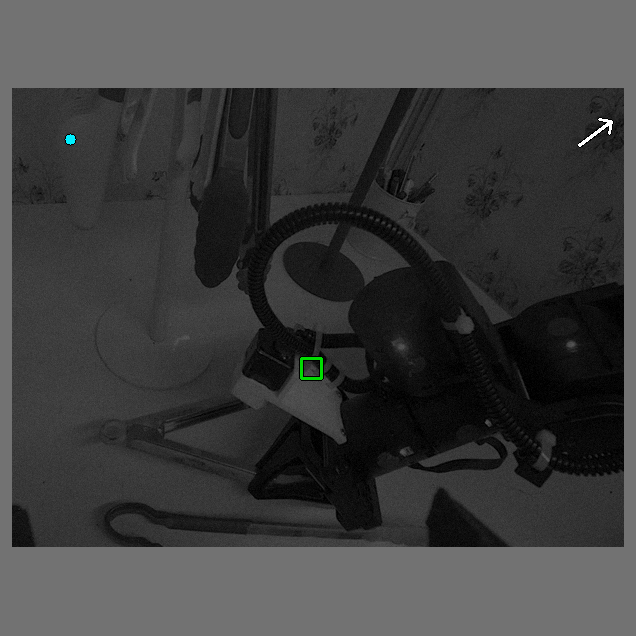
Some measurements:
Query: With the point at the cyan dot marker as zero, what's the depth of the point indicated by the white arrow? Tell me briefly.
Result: 19.6 inches.
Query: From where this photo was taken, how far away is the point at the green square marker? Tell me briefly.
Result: Roughly 11.6 inches from the viewpoint.
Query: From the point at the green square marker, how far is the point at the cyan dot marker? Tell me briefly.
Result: ~9.0 inches
